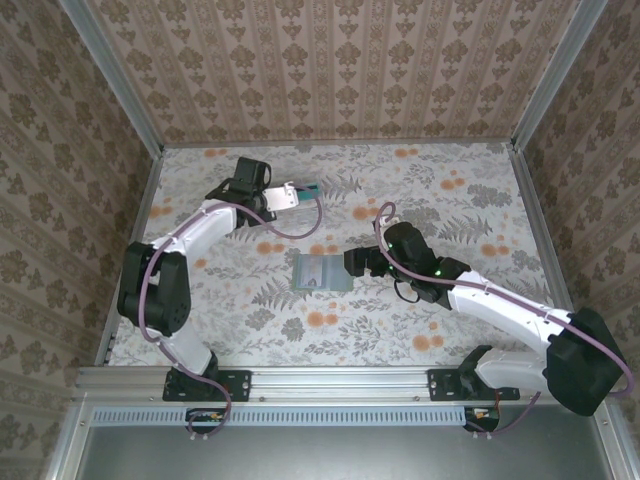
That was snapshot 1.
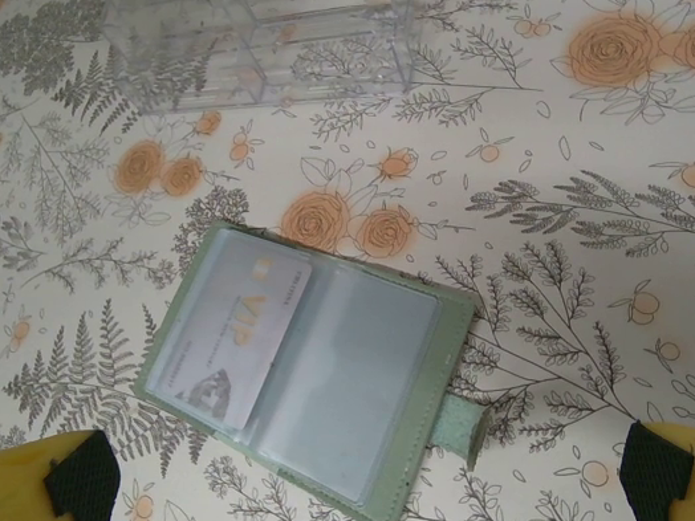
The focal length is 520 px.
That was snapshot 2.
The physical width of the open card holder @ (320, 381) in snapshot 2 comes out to 102 millimetres.
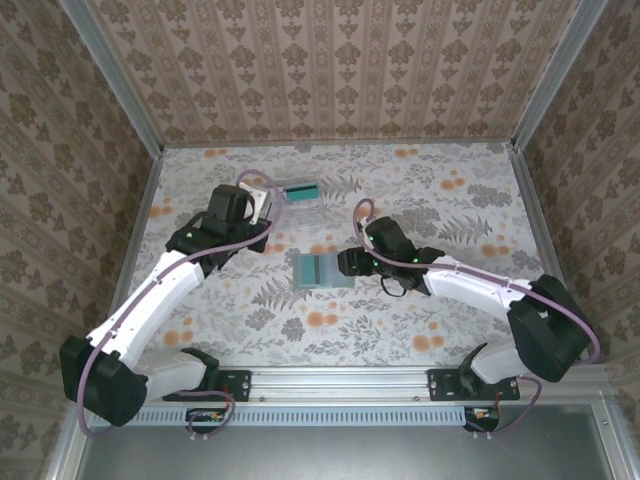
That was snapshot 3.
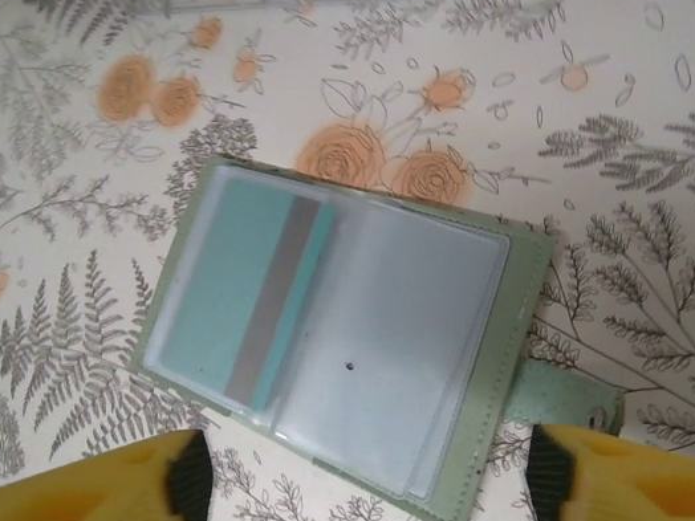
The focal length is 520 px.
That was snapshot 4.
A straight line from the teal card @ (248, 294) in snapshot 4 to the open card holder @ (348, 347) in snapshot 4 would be 49 millimetres long.
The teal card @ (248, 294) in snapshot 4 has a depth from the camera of 212 millimetres.
